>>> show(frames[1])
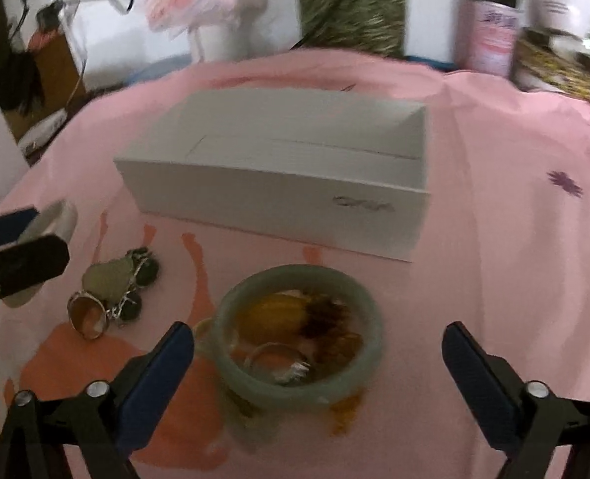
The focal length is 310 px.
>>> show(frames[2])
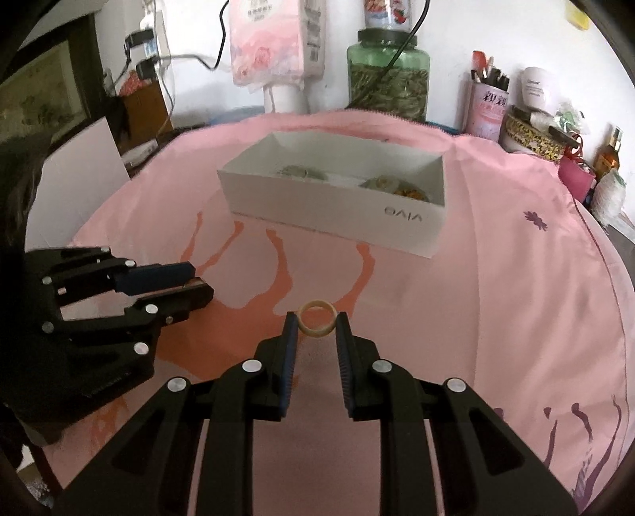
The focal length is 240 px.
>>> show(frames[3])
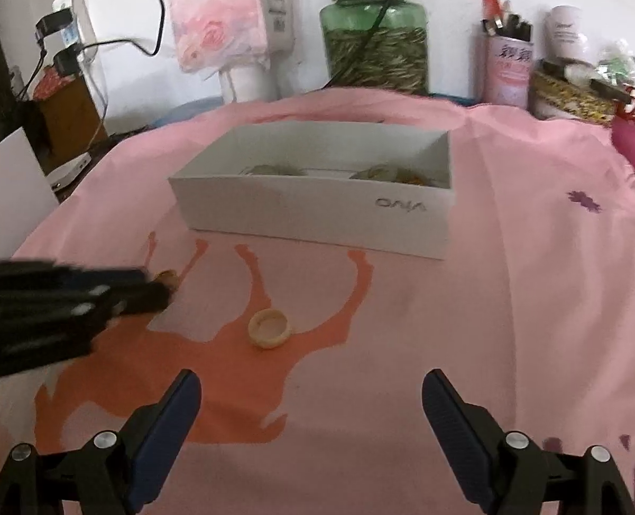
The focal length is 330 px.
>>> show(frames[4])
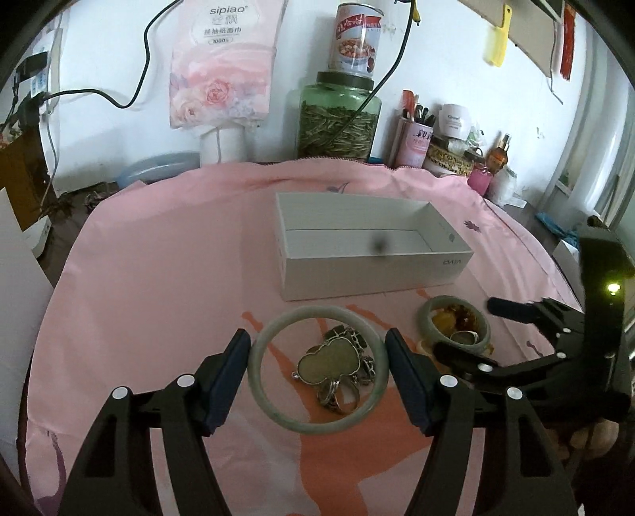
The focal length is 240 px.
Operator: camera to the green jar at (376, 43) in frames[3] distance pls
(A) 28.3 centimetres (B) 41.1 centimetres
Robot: A
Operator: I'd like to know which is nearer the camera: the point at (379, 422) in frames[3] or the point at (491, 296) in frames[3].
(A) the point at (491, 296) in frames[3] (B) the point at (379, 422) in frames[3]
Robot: B
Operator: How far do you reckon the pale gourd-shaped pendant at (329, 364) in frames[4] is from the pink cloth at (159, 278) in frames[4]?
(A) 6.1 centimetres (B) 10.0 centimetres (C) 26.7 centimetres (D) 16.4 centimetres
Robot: D
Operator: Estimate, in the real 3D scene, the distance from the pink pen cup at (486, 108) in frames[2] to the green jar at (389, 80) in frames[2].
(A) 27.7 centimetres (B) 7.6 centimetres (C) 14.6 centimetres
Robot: C
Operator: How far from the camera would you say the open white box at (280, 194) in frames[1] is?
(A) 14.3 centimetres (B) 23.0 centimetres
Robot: A
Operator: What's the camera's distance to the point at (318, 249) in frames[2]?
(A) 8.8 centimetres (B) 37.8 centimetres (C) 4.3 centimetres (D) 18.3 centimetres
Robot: D
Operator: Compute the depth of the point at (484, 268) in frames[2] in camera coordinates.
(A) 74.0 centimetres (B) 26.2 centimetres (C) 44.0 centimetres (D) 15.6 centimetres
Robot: D
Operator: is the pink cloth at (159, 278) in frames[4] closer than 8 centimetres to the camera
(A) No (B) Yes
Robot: A
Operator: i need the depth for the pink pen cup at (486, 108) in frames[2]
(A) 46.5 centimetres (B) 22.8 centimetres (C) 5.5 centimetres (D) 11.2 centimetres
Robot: B
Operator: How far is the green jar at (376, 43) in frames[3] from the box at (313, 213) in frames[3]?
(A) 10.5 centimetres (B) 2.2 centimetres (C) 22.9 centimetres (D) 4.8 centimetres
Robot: C
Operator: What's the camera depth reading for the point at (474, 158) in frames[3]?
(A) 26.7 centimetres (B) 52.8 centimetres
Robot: A
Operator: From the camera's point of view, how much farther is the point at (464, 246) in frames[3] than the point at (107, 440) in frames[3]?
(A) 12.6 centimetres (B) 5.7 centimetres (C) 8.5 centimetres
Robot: A
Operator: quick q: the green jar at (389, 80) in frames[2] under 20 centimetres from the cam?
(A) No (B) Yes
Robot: A
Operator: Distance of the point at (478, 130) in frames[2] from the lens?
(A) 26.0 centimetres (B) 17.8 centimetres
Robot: A
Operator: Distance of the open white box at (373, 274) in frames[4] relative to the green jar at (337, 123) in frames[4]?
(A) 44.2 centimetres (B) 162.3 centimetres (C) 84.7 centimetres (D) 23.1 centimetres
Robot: D
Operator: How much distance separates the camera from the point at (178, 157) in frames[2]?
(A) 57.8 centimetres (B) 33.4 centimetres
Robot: B
